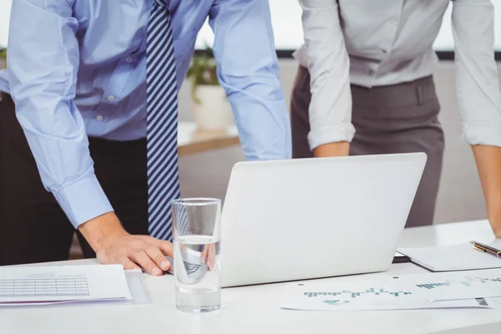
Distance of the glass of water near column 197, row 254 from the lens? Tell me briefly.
About 1.42 metres from the camera.

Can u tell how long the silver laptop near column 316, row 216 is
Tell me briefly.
Somewhere around 0.28 metres.

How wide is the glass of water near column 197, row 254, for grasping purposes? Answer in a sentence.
I'd say 0.06 metres.

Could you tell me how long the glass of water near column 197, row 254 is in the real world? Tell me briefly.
Probably 0.15 metres.

